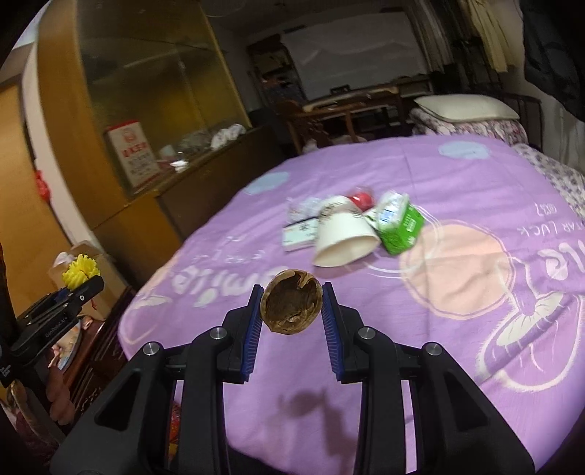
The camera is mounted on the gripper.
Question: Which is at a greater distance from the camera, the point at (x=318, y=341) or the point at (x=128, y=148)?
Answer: The point at (x=128, y=148)

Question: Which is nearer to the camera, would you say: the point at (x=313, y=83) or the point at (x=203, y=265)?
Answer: The point at (x=203, y=265)

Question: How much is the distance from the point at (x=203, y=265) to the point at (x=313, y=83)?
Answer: About 3.308 meters

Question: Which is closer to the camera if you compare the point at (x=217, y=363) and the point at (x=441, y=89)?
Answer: The point at (x=217, y=363)

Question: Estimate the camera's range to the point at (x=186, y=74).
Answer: About 0.858 meters

